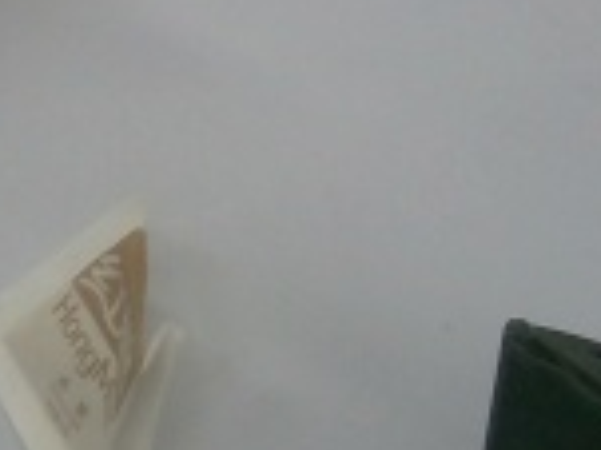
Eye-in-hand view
Which is nearer to the camera, would you say: the spot at pixel (21, 376) or the spot at pixel (595, 85)?
spot at pixel (21, 376)
Which is nearer to the camera, would you say: the spot at pixel (5, 61) or the spot at pixel (200, 396)?
spot at pixel (200, 396)
Which is nearer to the camera, would you say: the spot at pixel (419, 113) or the spot at pixel (268, 225)?
spot at pixel (268, 225)
How far from the spot at pixel (595, 85) is the spot at pixel (5, 61) (cm)? Roughly is fine.
17
Could you estimate how far the spot at pixel (89, 121) is from the camera (cm)? Roughly is fine.
24
How far apart, point to point, are the spot at pixel (89, 121) and the spot at pixel (268, 225) (cm)? Roughly is fine.
6
